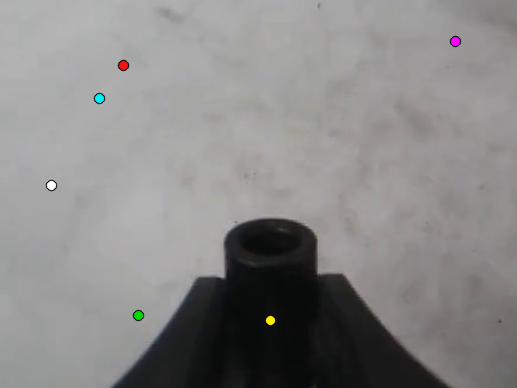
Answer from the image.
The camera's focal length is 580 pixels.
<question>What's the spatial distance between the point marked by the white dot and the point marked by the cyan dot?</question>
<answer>They're about 4.8 centimeters apart.</answer>
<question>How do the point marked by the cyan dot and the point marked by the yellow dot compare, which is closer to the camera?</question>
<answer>The point marked by the yellow dot is closer.</answer>
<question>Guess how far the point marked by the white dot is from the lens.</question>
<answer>28.1 centimeters.</answer>
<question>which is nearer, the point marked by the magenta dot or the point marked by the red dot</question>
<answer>The point marked by the magenta dot is in front.</answer>
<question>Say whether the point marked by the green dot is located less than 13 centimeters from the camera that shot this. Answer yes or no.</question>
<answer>No.</answer>
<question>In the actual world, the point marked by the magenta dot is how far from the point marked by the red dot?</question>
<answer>Around 15.2 centimeters, point to point.</answer>
